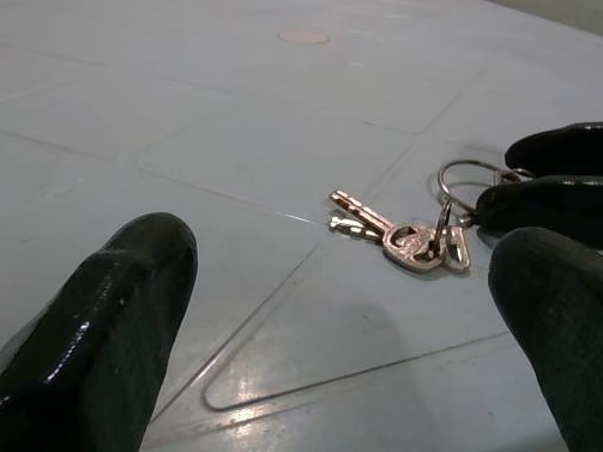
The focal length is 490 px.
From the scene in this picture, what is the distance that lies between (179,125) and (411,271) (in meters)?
0.162

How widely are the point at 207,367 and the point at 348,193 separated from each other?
0.111 m

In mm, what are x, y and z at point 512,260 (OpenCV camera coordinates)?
(40, 7, 93)

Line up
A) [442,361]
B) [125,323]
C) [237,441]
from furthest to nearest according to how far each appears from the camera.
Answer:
1. [442,361]
2. [237,441]
3. [125,323]

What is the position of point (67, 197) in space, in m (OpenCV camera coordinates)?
(-0.099, -0.012, 0.209)

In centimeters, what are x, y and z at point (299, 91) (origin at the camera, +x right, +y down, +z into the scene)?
(-0.1, -9.3, 33.6)

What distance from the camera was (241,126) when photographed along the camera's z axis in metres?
0.281

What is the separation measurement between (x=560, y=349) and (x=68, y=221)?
0.584ft

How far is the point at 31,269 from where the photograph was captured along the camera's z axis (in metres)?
0.171

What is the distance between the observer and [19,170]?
0.224 metres

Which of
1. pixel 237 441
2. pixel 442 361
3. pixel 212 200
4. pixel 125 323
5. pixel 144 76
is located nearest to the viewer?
pixel 125 323

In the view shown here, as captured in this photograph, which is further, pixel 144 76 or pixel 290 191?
pixel 144 76

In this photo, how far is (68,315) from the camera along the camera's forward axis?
65 millimetres

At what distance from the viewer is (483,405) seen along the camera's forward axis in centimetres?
13.6

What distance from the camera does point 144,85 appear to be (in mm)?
325

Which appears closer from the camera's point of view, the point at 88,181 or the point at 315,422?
the point at 315,422

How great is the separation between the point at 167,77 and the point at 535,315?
0.314m

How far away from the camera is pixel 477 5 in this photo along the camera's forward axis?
730 millimetres

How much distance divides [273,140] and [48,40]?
254mm

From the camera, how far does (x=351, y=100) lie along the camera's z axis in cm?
32.9

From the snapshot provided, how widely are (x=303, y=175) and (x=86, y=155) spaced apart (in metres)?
0.107

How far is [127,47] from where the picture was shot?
39.6 centimetres

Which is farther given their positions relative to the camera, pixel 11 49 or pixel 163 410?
pixel 11 49
